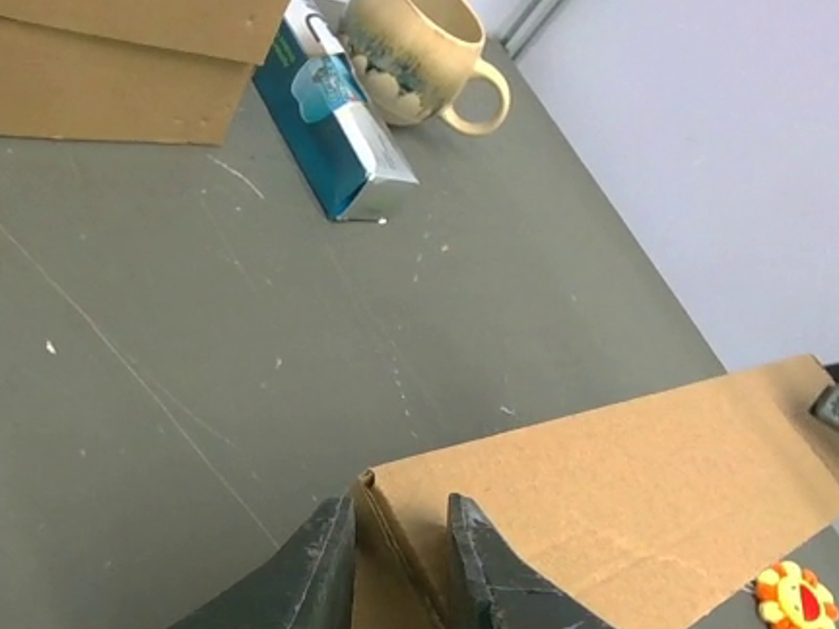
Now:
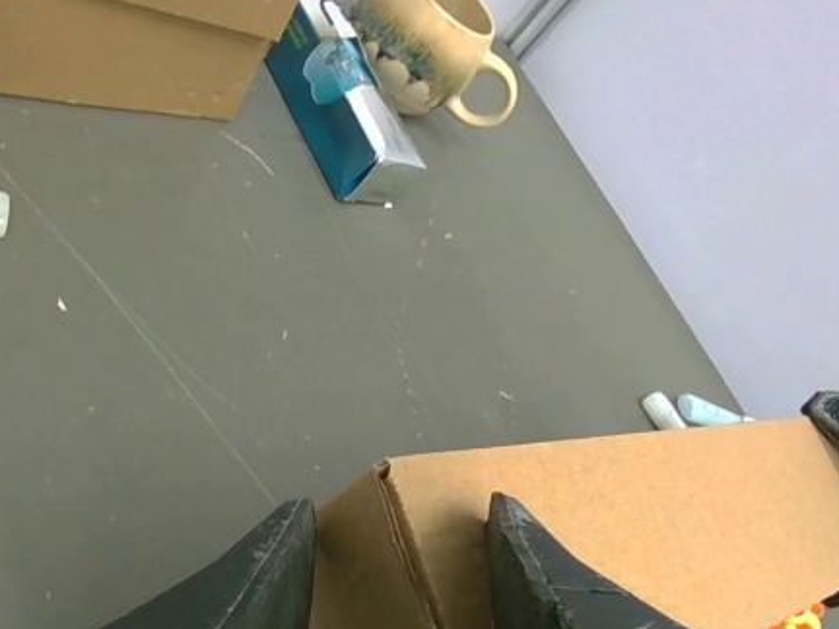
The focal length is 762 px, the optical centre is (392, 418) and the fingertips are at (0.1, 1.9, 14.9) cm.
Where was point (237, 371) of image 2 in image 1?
[231, 404]
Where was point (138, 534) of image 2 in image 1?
[134, 578]
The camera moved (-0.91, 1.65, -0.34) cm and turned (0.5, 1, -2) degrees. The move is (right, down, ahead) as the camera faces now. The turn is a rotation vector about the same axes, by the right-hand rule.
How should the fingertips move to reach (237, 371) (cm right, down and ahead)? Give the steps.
Same point in image 1: (231, 404)
Lens distortion: small
Without the rotation = (231, 404) rotated by (-0.5, -1, 2) degrees = (218, 405)
Disparity in y = 405 - 371 = 34 px
Pixels from centre = 405 - 418 = -13 px
Depth = (focal length * move down - pixels from centre * move ahead) / disparity = (762 * 1.65 - (-13) * (-0.34)) / 34 = (1257.3 - 4.42) / 34 = 1252.88 / 34 = 36.8 cm
Right of the camera = (x - centre x) * depth / focal length = (237 - 392) * 36.8 / 762 = -7.5 cm
Down from the camera = (y - centre y) * depth / focal length = (371 - 418) * 36.8 / 762 = -2.3 cm
From the fingertips = (right, down, depth) - fingertips = (-7.5, -2.3, 36.8) - (0.1, 1.9, 14.9) = (-7.6, -4.2, 21.9) cm
Is that point where the fingertips would close? no
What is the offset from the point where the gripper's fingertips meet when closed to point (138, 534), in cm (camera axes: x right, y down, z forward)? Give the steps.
Same point in image 1: (134, 578)
Lens distortion: small
Without the rotation = (134, 578) rotated by (-0.5, -1, 2) degrees = (113, 577)
Disparity in y = 577 - 534 = 43 px
Pixels from centre = 577 - 418 = 159 px
Depth = (focal length * move down - pixels from centre * move ahead) / disparity = (762 * 1.65 - 159 * (-0.34)) / 43 = (1257.3 - (-54.06)) / 43 = 1311.36 / 43 = 30.5 cm
Right of the camera = (x - centre x) * depth / focal length = (138 - 392) * 30.5 / 762 = -10.2 cm
Down from the camera = (y - centre y) * depth / focal length = (534 - 418) * 30.5 / 762 = 4.6 cm
From the fingertips = (right, down, depth) - fingertips = (-10.2, 4.6, 30.5) - (0.1, 1.9, 14.9) = (-10.3, 2.7, 15.6) cm
Is that point where the fingertips would close? no
